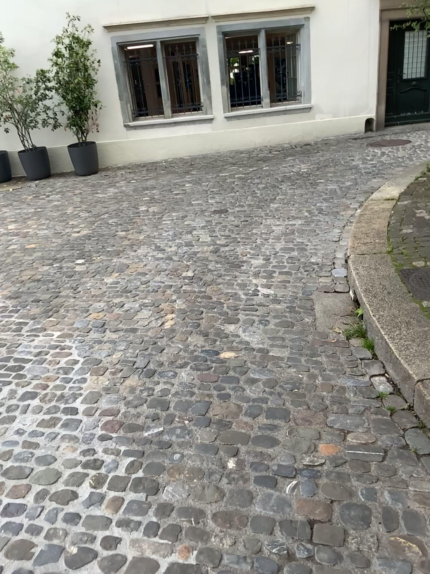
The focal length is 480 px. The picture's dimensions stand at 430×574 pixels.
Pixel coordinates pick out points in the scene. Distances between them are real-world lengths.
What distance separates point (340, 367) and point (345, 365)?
4cm

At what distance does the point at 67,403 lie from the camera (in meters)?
2.51

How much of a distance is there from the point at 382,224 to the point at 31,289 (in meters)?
3.05

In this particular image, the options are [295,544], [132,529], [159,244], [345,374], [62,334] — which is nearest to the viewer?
[295,544]

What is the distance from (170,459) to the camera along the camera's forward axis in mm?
2055

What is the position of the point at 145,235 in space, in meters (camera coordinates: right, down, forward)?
(-0.71, -0.47, 4.97)

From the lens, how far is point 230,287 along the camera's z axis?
3.68 m

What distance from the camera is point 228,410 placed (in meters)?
2.35

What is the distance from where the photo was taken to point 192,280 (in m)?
3.84

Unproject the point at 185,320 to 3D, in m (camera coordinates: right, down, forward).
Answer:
(-0.19, 0.27, 3.25)

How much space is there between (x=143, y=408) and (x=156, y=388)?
0.18 m

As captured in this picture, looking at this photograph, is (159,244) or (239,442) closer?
(239,442)

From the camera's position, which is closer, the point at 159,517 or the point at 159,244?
the point at 159,517

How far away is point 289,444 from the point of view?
6.84 ft

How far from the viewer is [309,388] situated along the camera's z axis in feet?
8.12

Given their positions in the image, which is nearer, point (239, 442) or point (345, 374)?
point (239, 442)

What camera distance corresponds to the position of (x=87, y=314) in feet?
11.5

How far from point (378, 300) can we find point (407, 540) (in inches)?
60.0

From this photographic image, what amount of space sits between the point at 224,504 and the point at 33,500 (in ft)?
2.56

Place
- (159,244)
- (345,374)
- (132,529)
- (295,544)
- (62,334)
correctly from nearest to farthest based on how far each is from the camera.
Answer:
(295,544) → (132,529) → (345,374) → (62,334) → (159,244)

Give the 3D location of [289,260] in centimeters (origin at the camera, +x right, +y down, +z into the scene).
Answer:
(63, -17, 402)

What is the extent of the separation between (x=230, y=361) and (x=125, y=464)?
3.01 feet

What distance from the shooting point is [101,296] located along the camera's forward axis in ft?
12.3
